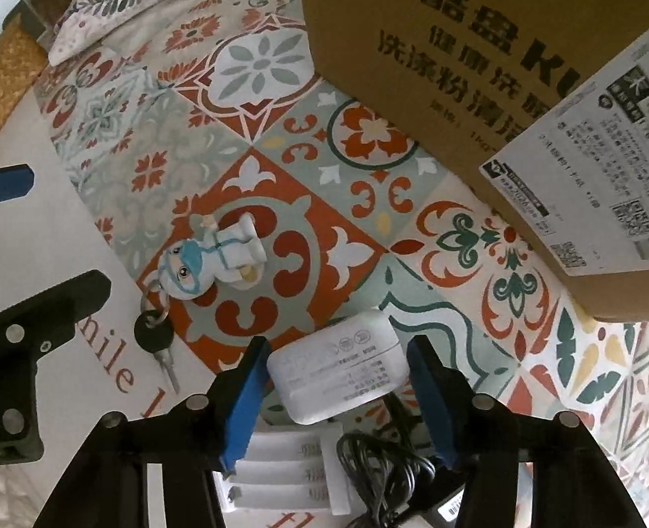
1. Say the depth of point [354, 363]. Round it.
Roughly 0.09 meters.
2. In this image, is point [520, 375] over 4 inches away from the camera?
Yes.
